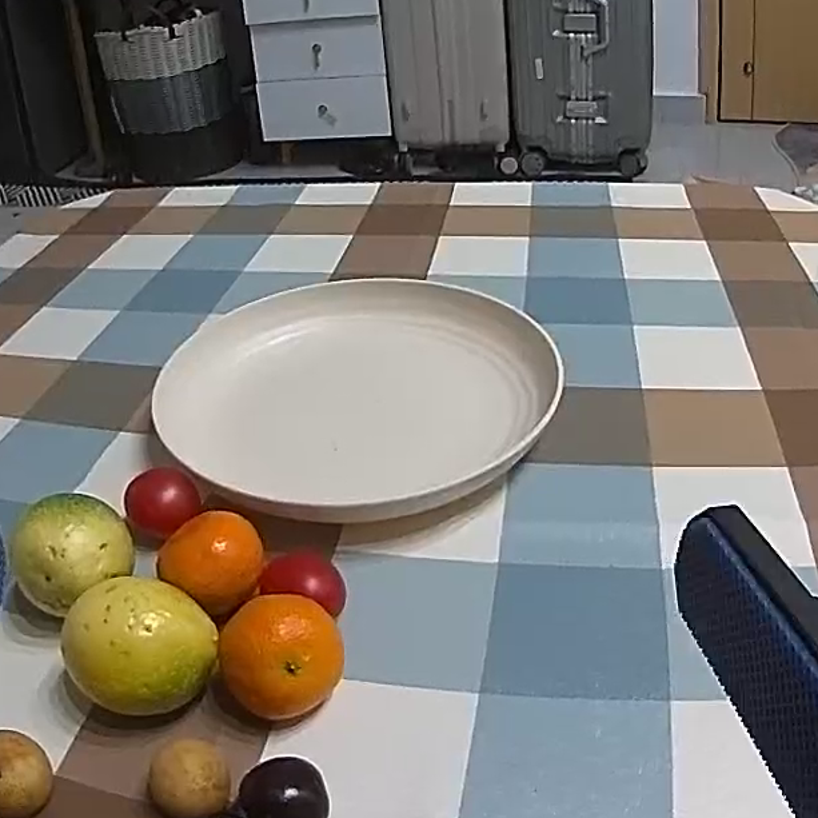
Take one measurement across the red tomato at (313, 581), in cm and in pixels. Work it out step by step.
Real size ≈ 3.0 cm
Edge pixels: (266, 567), (346, 592)
Size in the image = √((346 − 266)² + (592 − 567)²) = 84 px
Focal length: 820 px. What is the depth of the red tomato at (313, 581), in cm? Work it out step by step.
Distance from the camera = focal length × real size ÷ size in the image = 820 × 3.0 ÷ 84 = 29.3 cm
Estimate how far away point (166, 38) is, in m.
2.022
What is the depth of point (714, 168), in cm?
194.1
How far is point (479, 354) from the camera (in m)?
0.430
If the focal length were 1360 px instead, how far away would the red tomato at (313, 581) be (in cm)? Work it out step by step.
Distance from the camera = focal length × real size ÷ size in the image = 1360 × 3.0 ÷ 84 = 48.6 cm
